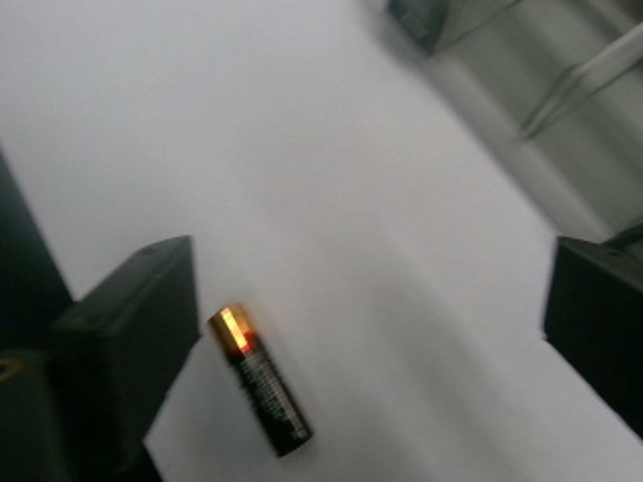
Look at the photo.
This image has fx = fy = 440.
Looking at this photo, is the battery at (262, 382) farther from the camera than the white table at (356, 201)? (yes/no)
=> No
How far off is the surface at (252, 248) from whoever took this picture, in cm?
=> 16.2 cm
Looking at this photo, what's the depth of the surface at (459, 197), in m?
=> 0.160 m
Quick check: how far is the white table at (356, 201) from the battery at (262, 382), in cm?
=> 7.2 cm
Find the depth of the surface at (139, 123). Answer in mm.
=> 177 mm
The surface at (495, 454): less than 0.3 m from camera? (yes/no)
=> Yes
